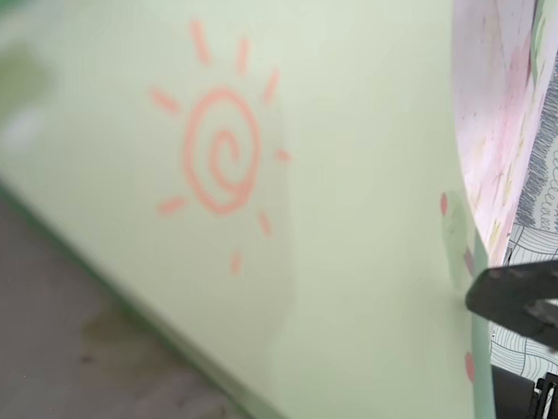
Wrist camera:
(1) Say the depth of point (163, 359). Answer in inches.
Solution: Approximately 2.4 inches.
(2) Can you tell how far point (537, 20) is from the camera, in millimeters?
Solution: Somewhere near 265 millimeters.
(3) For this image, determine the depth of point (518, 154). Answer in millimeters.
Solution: About 359 millimeters.
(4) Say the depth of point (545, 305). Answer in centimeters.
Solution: That's 10.1 centimeters.
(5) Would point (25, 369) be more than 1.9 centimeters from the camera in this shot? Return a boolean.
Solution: true
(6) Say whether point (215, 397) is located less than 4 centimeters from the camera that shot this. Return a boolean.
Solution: false
